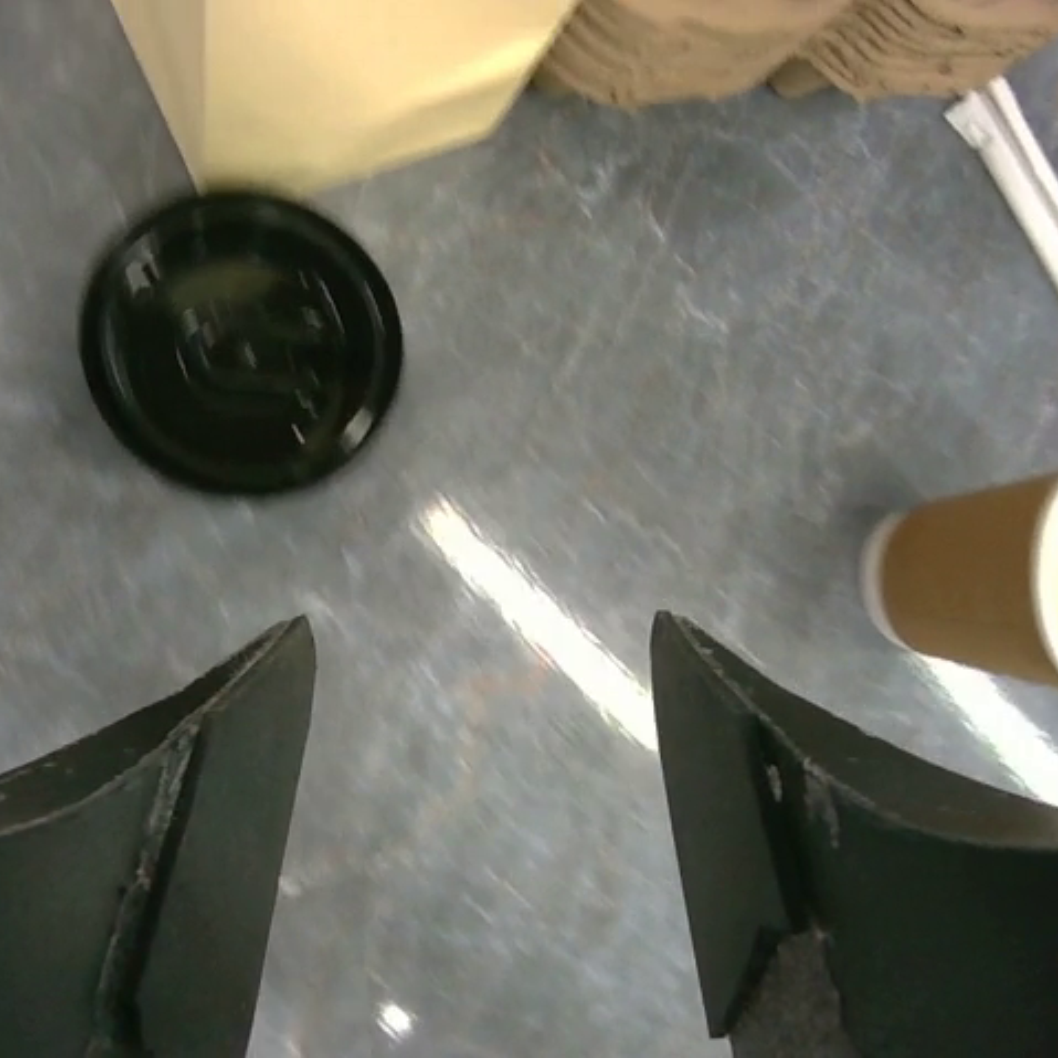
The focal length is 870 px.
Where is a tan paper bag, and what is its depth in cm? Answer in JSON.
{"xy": [297, 96], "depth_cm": 22.1}
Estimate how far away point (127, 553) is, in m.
0.268
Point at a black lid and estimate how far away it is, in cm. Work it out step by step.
Position in the image: (239, 323)
Edges: (82, 343), (400, 343)
Span in pixels = 400 - 82 = 318 px
Real span ~ 8.8 cm
Depth = focal length * real span / span in pixels = 870 * 8.8 / 318 = 24.1 cm
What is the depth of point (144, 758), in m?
0.087
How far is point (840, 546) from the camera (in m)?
0.360
